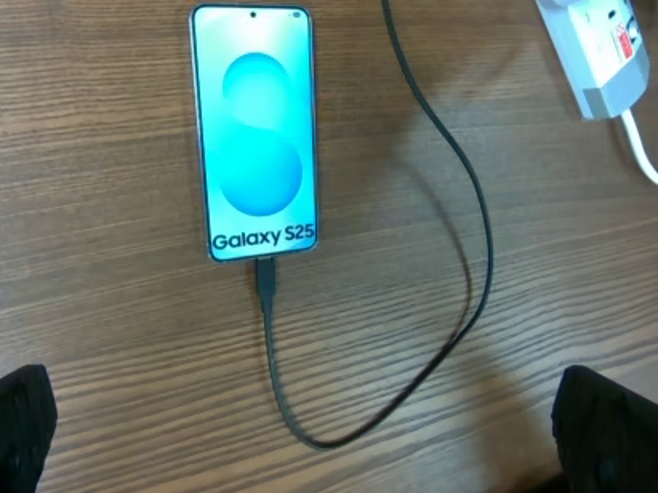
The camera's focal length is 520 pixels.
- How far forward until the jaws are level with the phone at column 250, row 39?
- About 23.5cm.
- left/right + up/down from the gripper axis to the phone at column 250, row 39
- Left: 3.3cm, then up: 3.0cm.
